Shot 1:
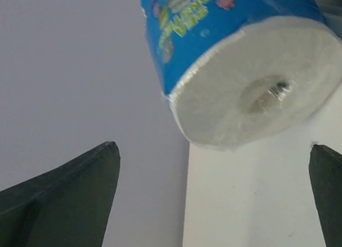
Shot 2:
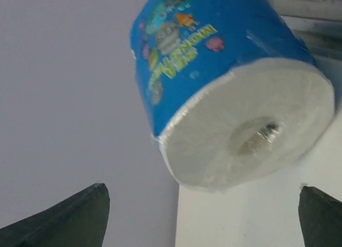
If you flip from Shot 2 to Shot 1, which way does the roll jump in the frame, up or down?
Up
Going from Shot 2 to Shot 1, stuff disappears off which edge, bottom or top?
Top
